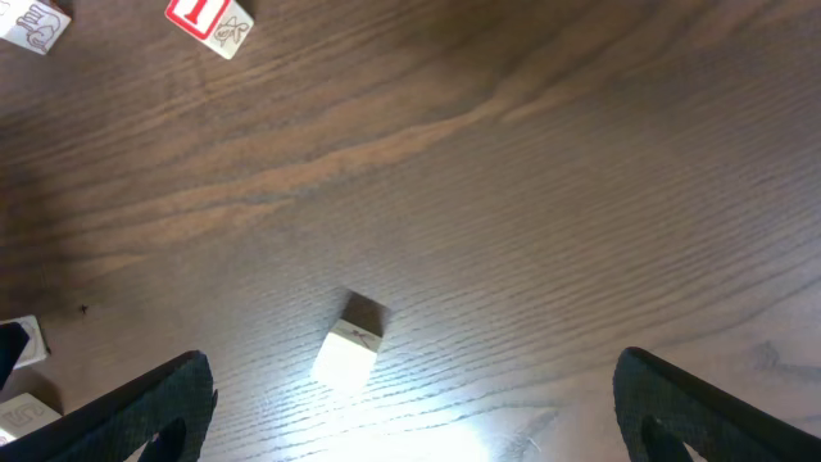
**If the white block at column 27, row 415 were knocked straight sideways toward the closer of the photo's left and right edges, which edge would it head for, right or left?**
Left

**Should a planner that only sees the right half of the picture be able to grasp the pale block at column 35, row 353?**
No

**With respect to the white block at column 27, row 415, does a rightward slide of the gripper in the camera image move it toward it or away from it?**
Away from it

